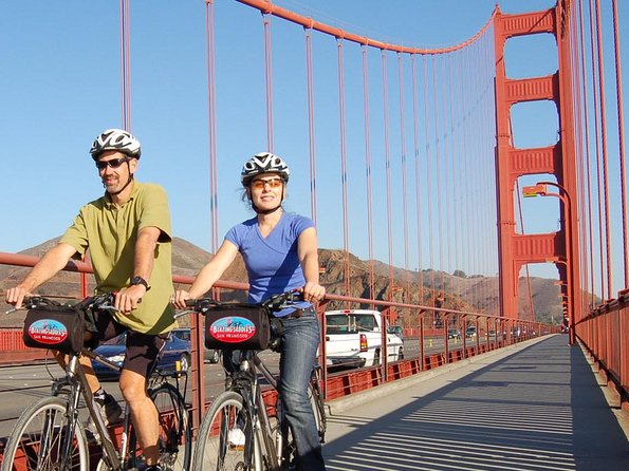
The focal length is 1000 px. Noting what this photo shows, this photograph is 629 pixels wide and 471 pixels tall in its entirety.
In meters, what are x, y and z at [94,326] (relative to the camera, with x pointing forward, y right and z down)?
(3.88, -0.86, 0.36)

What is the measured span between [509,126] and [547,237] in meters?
6.36

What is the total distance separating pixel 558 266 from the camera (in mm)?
50090

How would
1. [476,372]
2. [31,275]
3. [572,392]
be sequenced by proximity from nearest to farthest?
[31,275]
[572,392]
[476,372]

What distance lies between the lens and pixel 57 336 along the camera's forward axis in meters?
3.55

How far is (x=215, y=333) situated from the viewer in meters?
3.94

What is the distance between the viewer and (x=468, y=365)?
16986 millimetres

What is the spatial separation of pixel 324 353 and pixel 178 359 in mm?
3780

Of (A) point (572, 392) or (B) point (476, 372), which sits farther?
(B) point (476, 372)

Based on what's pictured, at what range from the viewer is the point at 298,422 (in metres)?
4.21

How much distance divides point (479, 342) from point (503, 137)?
26.3 meters

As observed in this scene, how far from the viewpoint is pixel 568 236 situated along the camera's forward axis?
35519 millimetres

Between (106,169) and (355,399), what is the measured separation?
5.26 metres

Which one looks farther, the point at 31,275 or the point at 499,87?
the point at 499,87

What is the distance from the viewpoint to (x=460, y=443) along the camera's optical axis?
6.26m

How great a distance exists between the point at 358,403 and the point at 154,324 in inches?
204

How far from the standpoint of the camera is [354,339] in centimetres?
1599

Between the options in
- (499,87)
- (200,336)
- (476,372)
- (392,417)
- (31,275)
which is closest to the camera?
(31,275)

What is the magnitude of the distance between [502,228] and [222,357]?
42.5 meters

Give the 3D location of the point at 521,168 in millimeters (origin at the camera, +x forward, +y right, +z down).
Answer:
(45431, 9411, -3049)

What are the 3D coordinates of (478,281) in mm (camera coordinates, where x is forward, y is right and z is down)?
(68642, 11250, 3158)

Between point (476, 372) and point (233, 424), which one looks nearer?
point (233, 424)

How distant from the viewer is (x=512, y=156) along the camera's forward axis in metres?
45.8
